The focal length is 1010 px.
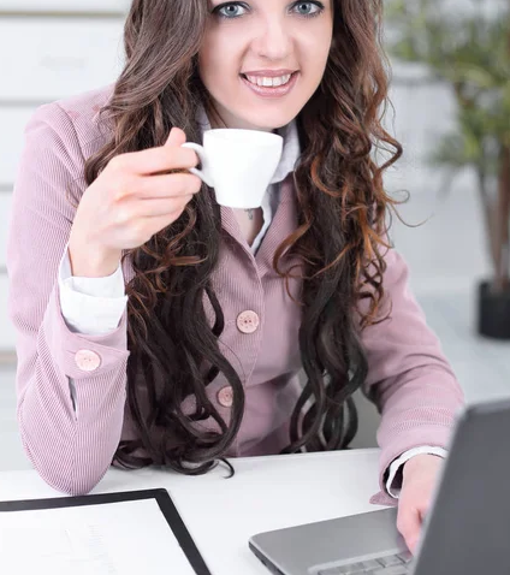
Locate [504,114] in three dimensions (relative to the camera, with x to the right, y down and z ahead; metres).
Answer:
(0.83, -0.58, 3.36)

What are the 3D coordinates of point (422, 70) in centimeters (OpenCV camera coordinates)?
(63, -81, 374)

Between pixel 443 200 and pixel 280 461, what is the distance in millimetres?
3004

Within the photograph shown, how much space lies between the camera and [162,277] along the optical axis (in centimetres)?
136

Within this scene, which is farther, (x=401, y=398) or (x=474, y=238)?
(x=474, y=238)

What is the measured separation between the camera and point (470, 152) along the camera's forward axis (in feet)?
11.1

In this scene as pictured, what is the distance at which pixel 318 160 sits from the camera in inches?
57.8

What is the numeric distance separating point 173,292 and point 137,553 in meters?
0.44

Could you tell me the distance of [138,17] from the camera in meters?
1.38

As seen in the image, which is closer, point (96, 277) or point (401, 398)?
point (96, 277)

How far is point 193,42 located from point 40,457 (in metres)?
0.55

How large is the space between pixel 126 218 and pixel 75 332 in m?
0.18

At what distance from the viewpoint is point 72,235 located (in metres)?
1.06

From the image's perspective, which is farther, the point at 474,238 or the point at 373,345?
the point at 474,238

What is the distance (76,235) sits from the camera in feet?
3.45

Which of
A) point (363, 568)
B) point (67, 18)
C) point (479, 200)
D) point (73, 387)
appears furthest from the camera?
point (479, 200)

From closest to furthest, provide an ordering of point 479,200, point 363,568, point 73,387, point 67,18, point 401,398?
point 363,568 < point 73,387 < point 401,398 < point 67,18 < point 479,200

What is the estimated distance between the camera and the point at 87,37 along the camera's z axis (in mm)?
3138

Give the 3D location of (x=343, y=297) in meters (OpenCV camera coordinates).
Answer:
(0.13, 0.01, 1.46)

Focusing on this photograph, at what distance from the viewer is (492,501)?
76 cm

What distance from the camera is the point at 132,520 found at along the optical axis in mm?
1074

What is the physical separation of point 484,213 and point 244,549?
110 inches

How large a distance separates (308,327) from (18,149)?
1.98 metres
